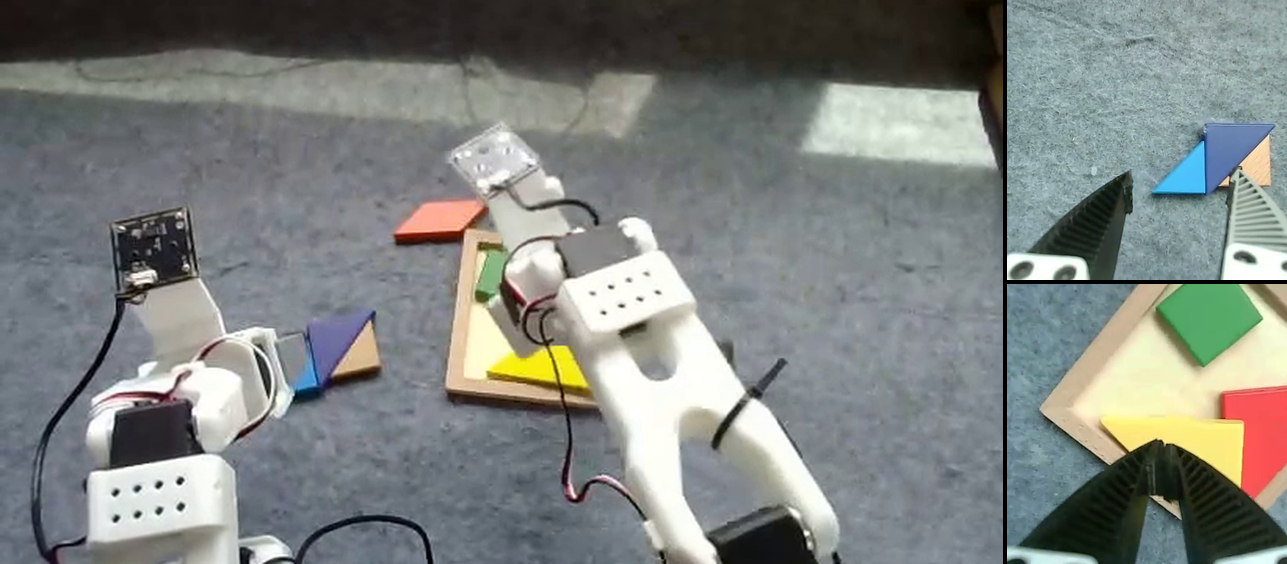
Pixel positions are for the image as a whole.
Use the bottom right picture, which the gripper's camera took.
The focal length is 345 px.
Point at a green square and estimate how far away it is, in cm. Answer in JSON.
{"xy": [1209, 311], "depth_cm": 15.5}
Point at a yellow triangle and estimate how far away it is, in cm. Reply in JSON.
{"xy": [1193, 437], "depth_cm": 16.2}
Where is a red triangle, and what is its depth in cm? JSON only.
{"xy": [1285, 420], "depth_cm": 16.8}
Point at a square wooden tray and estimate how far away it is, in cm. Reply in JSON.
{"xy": [1086, 373], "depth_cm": 16.6}
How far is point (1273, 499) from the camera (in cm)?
17.8
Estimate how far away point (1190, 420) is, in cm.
16.6
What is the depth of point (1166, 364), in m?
0.167
